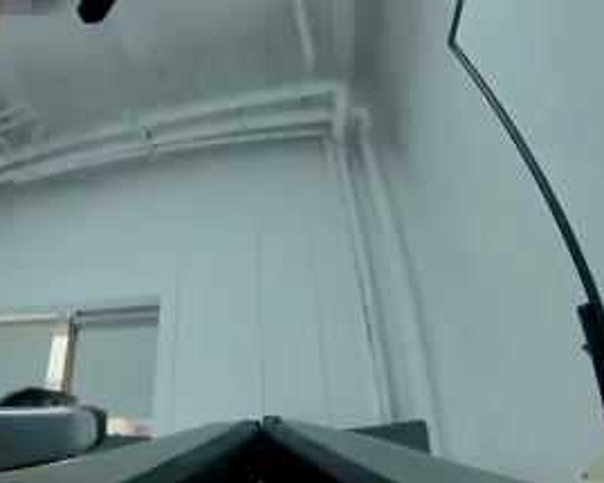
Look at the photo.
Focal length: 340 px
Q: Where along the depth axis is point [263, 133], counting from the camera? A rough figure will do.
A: 203 cm
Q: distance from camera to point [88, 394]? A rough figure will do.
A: 160 cm
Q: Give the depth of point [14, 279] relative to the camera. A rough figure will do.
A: 186 cm
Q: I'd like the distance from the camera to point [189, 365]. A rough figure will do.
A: 156 cm
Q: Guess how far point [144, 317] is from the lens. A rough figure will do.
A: 178 cm
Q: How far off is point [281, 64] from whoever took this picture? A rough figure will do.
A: 231 cm
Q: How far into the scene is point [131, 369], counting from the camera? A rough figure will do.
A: 165 cm
